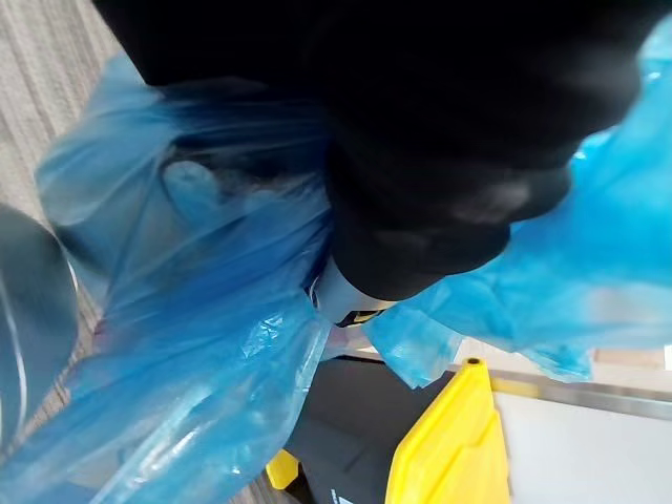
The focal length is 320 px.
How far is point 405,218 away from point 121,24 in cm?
7.6

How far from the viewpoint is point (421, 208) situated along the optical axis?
0.065 metres

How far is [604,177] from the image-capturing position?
0.080 meters

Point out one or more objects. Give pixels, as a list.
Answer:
- blue bag (201, 348)

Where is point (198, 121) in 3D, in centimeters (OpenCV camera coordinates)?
(-4.1, -3.9, 8.9)

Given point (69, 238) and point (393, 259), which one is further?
point (69, 238)

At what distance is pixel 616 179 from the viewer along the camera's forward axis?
79 millimetres

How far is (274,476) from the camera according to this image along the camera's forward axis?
2.106ft

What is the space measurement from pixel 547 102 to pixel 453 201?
21 millimetres

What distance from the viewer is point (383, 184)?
0.066m

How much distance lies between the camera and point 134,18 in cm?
6.7

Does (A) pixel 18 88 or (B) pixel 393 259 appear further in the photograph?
(A) pixel 18 88

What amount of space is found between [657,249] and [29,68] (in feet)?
2.291

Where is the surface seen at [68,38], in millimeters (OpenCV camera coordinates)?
(-416, -338, 474)

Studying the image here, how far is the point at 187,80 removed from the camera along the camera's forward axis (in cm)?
7.8

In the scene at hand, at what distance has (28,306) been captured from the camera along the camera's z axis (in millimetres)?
141

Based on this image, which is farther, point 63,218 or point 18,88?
point 18,88

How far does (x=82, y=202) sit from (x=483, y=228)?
146 mm
